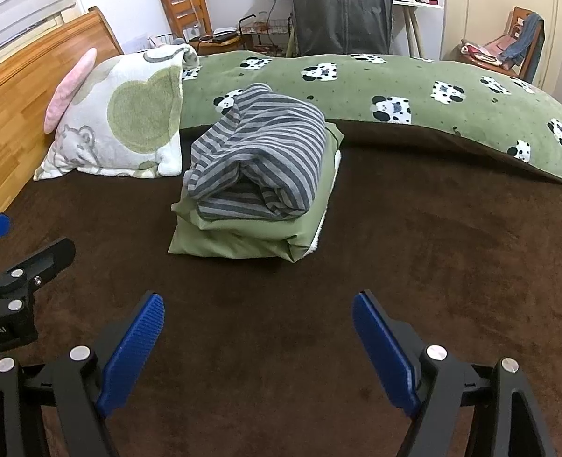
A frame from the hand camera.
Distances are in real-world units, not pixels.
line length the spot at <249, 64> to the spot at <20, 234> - 0.89 m.
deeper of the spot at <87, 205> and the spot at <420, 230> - The spot at <87, 205>.
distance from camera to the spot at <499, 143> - 0.56 m.
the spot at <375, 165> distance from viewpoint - 0.65 m.
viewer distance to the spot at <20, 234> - 0.62 m.
